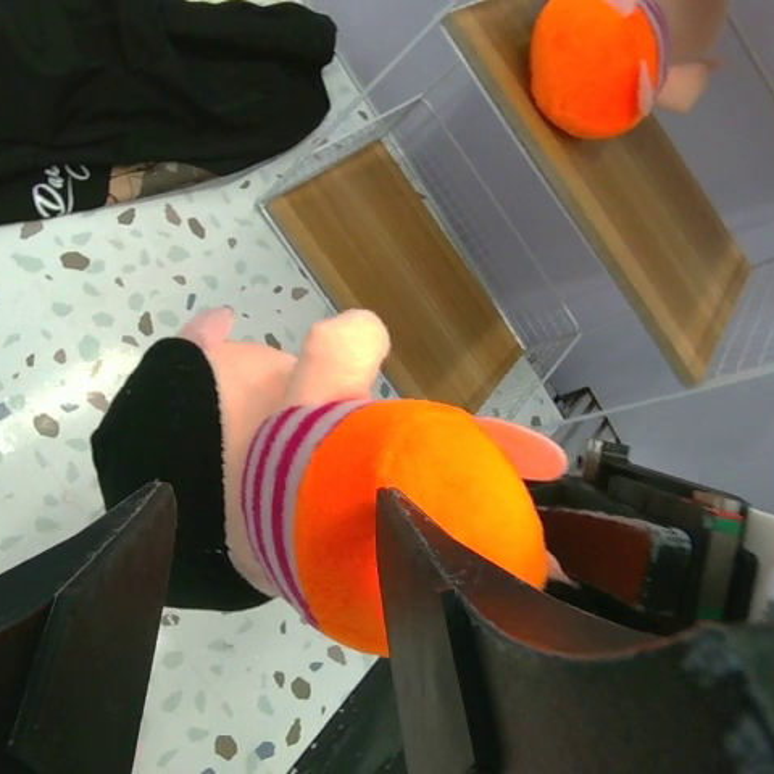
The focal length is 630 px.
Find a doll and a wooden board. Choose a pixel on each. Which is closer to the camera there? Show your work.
Doll: at (274, 447), depth ~ 17.6 cm
Wooden board: at (357, 221), depth ~ 63.0 cm
Comparison: 17.6 < 63.0
Answer: doll
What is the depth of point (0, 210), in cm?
44.9
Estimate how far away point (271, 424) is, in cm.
18.4
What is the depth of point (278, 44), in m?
0.596
